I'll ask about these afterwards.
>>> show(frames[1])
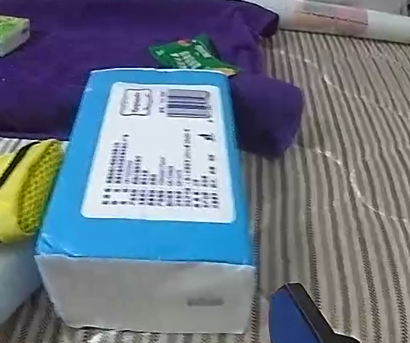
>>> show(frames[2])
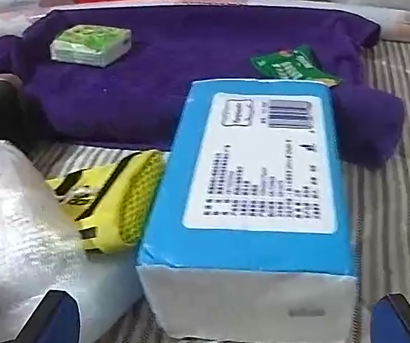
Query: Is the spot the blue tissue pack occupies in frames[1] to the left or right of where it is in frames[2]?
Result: Left.
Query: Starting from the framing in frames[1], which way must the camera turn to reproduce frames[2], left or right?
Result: Left.
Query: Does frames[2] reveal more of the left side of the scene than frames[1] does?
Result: Yes.
